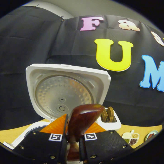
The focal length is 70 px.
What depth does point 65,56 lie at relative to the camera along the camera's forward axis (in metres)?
0.672

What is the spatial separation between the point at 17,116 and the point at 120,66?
4.171 feet

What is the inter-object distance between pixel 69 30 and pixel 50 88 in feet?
2.805

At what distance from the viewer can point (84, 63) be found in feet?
2.012

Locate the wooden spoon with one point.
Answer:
(83, 120)

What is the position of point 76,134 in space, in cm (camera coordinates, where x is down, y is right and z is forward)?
(7.1, -0.4, 6.8)

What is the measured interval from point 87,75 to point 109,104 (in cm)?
48.9

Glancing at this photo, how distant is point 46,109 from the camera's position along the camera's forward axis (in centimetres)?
21.8

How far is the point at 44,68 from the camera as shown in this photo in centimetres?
15.6

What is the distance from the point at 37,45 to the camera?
2.291 feet

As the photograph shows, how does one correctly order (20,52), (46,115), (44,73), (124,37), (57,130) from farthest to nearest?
(20,52) > (124,37) > (46,115) > (44,73) > (57,130)

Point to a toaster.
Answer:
[108, 118]

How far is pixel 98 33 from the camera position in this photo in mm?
549

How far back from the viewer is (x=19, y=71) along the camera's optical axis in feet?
2.087

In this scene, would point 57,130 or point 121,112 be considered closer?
point 57,130

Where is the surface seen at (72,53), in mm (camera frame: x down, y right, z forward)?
(-313, -85, 650)

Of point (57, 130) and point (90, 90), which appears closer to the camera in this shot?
point (57, 130)

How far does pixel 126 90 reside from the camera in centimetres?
49.5
